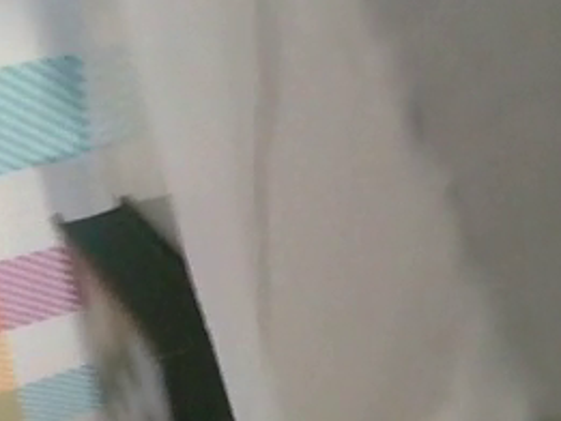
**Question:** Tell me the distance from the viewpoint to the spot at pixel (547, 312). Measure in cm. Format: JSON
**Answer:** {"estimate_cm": 18.0}

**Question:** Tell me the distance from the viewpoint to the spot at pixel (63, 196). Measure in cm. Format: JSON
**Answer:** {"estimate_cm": 61.5}

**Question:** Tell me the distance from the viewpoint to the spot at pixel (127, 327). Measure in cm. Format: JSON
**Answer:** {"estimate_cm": 40.3}

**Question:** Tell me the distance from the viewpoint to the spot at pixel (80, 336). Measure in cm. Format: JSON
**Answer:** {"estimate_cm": 74.7}

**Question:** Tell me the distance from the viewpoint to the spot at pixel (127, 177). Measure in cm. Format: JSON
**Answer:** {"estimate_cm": 49.5}

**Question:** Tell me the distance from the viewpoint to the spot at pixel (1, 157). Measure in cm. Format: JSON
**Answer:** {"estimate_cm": 56.5}

